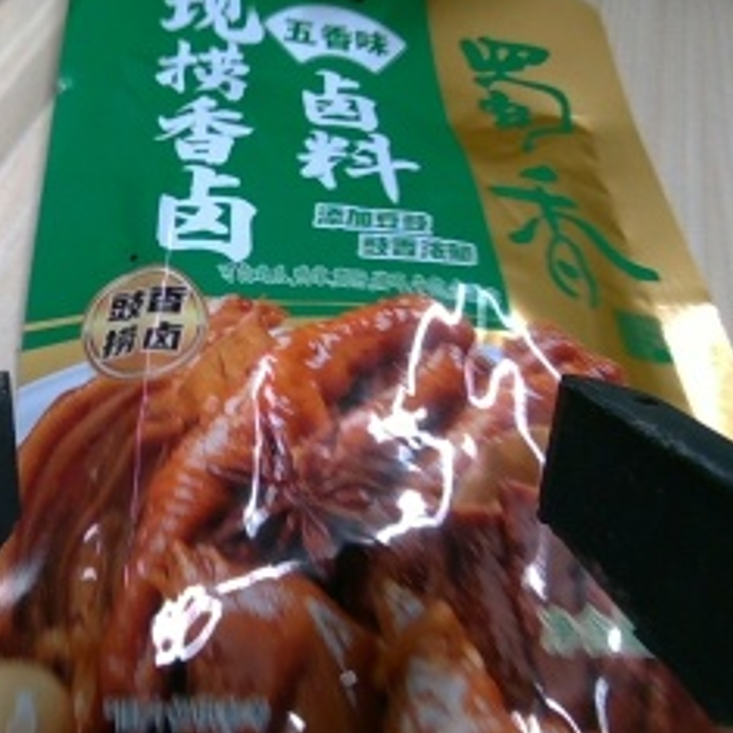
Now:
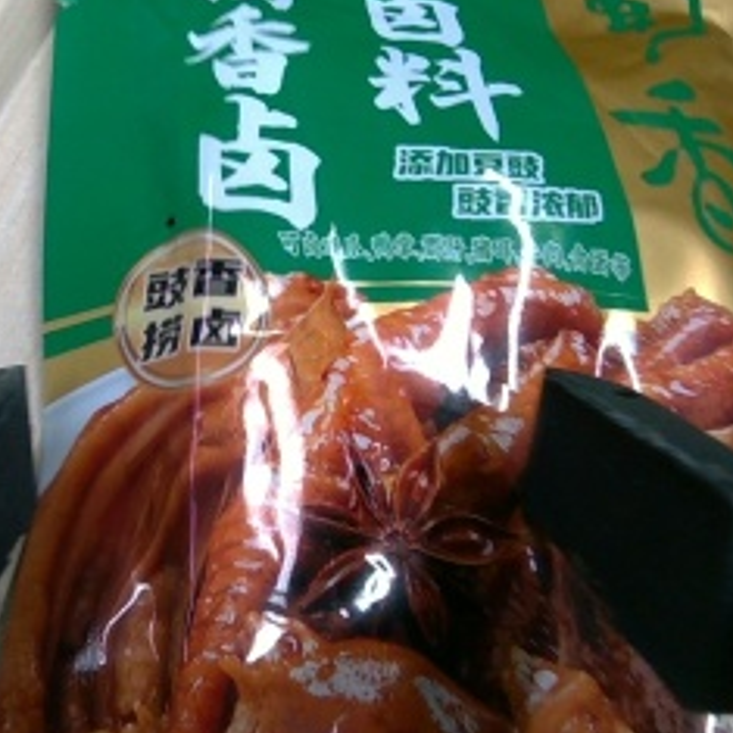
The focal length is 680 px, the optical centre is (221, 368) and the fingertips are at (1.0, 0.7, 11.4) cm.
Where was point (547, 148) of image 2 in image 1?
[435, 210]
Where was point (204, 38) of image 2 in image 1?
[170, 121]
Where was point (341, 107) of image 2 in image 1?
[274, 174]
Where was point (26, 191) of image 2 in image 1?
[22, 225]
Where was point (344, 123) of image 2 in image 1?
[276, 185]
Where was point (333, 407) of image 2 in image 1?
[254, 395]
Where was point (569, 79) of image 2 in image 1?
[458, 161]
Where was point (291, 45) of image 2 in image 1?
[238, 129]
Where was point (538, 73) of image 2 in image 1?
[434, 155]
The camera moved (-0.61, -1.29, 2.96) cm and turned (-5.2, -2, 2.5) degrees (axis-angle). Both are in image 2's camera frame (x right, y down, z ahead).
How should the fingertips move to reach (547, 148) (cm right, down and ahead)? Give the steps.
Same point in image 1: (435, 210)
Lens distortion: small
Without the rotation = (435, 210) rotated by (5.2, 2, -2.5) degrees = (459, 131)
Disparity in x = 459 - 547 = -88 px
Pixels from centre = 459 - 221 = 238 px
Depth = (focal length · move right - pixels from centre · move ahead) / disparity = (680 · (-0.61) - 238 · 2.96) / (-88) = (-414.8 - 704.48) / (-88) = -1119.28 / (-88) = 12.7 cm
Right of the camera = (x - centre x) · depth / focal length = (547 - 221) · 12.7 / 680 = 6.1 cm
Down from the camera = (y - centre y) · depth / focal length = (148 - 368) · 12.7 / 680 = -4.1 cm
From the fingertips = (right, down, depth) - fingertips = (6.1, -4.1, 12.7) - (1.0, 0.7, 11.4) = (5.1, -4.8, 1.3) cm
Between the fingers? no
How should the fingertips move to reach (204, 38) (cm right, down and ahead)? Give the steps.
Same point in image 1: (170, 121)
Lens distortion: small
Without the rotation = (170, 121) rotated by (5.2, 2, -2.5) degrees = (180, 51)
Disparity in x = 180 - 204 = -24 px
Pixels from centre = 180 - 221 = -41 px
Depth = (focal length · move right - pixels from centre · move ahead) / disparity = (680 · (-0.61) - (-41) · 2.96) / (-24) = (-414.8 - (-121.36)) / (-24) = -293.44 / (-24) = 12.2 cm
Right of the camera = (x - centre x) · depth / focal length = (204 - 221) · 12.2 / 680 = -0.3 cm
Down from the camera = (y - centre y) · depth / focal length = (38 - 368) · 12.2 / 680 = -5.9 cm
From the fingertips = (right, down, depth) - fingertips = (-0.3, -5.9, 12.2) - (1.0, 0.7, 11.4) = (-1.3, -6.6, 0.8) cm
Between the fingers? no
